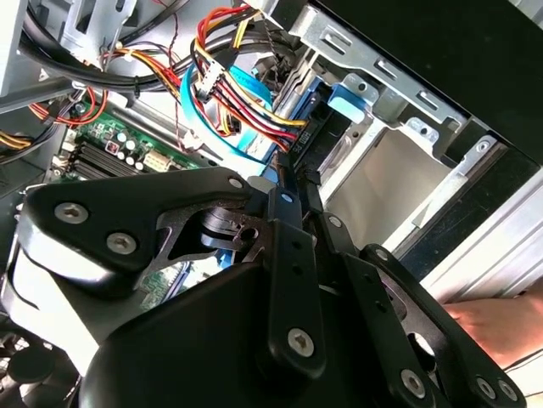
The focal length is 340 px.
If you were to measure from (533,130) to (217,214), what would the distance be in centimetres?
13.1

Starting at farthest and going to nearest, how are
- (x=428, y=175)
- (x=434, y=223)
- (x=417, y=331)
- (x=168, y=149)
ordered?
1. (x=168, y=149)
2. (x=428, y=175)
3. (x=434, y=223)
4. (x=417, y=331)

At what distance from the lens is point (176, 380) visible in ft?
0.181

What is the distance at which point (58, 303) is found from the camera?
2.62 inches

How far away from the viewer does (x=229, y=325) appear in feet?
0.226

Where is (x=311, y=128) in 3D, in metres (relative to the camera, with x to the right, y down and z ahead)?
(0.020, -0.034, 0.158)

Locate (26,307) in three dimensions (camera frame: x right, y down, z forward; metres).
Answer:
(-0.055, 0.024, 0.075)

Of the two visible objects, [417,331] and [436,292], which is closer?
[417,331]

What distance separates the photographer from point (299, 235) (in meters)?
0.098

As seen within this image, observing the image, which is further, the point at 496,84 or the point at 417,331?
the point at 496,84

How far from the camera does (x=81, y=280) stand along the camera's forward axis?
0.219 ft

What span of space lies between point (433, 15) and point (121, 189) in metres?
0.119

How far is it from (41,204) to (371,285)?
8.1 cm

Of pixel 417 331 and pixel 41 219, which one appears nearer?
pixel 41 219

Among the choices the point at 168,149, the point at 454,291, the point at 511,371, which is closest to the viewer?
the point at 168,149

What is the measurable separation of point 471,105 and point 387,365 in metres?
0.110

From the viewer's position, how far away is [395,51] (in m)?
0.124

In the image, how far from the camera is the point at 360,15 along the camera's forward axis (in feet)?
0.390

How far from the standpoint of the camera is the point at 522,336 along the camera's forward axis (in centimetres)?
36.6

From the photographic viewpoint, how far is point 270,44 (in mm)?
217

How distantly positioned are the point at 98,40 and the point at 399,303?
249 millimetres

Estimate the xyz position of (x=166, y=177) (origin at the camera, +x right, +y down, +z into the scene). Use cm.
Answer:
(-3.0, -0.7, 9.6)

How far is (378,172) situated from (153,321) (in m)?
0.238
